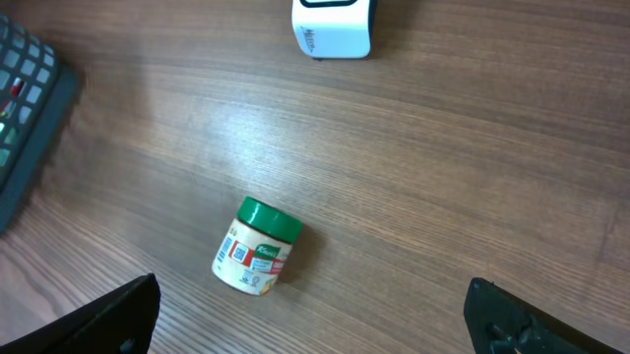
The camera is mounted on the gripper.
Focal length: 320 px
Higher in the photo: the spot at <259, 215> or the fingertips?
In the photo, the spot at <259, 215> appears higher than the fingertips.
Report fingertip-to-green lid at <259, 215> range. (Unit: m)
The distance from the fingertips to the green lid at <259, 215> is 0.213 meters.
